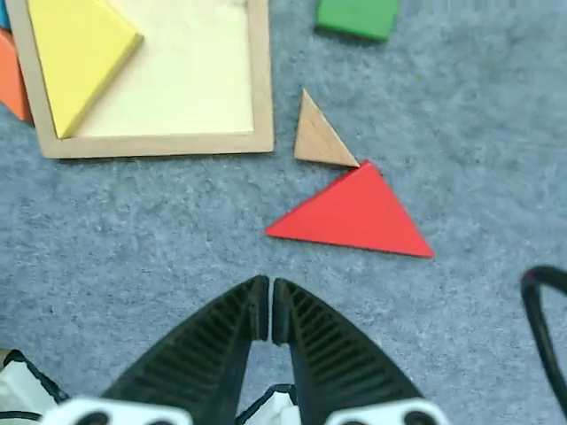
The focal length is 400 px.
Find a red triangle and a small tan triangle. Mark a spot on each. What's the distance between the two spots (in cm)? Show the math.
Red triangle: pixel (354, 213), depth ≈ 21.3 cm
Small tan triangle: pixel (317, 140), depth ≈ 19.9 cm
Difference across the image ≈ 4.2 cm
Depth difference = 21.3 − 19.9 = 1.4 cm
Distance = √(difference across the image² + depth difference²) = √(4.2² + 1.4²) = 4.4 cm
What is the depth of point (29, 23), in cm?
18.6
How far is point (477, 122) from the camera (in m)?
0.204
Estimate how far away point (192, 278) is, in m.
0.240
